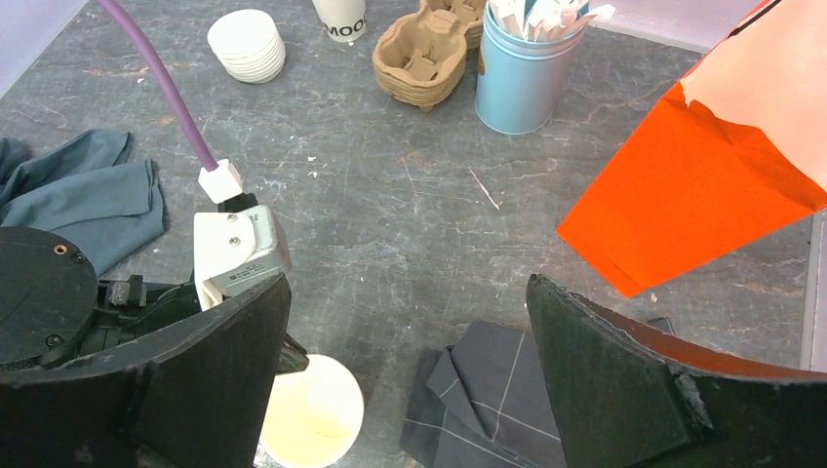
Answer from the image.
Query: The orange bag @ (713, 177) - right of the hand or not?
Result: Yes
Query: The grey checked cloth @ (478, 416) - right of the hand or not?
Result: Yes
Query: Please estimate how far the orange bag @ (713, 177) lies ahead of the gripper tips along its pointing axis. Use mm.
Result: 128 millimetres along the approach axis.
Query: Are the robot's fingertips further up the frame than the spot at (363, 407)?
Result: Yes.
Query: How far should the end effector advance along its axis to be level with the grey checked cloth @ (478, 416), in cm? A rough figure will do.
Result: The grey checked cloth @ (478, 416): 3 centimetres.
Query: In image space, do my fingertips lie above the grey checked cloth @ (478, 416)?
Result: Yes.
